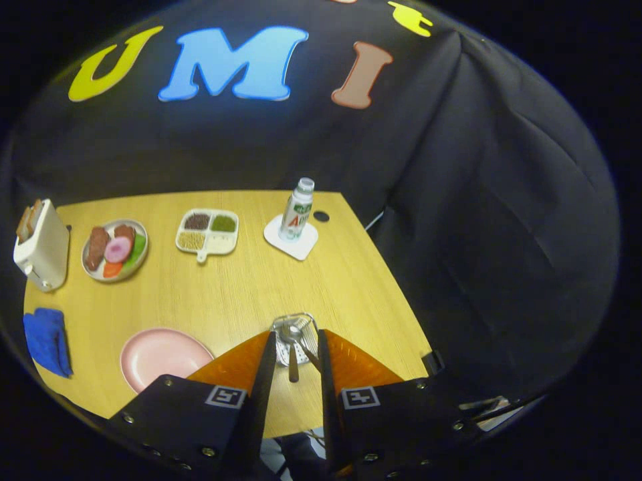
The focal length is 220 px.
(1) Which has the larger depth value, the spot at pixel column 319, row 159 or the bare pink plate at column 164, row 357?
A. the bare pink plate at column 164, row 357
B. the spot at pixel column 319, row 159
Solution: B. the spot at pixel column 319, row 159
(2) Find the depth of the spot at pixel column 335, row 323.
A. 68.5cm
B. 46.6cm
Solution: B. 46.6cm
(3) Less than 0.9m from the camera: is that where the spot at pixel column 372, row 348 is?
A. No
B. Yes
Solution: B. Yes
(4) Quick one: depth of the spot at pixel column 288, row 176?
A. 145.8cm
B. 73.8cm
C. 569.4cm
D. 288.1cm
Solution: B. 73.8cm
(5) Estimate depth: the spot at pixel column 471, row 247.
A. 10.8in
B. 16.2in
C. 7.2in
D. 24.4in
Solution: D. 24.4in
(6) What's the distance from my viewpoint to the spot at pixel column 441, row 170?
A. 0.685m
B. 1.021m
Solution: A. 0.685m
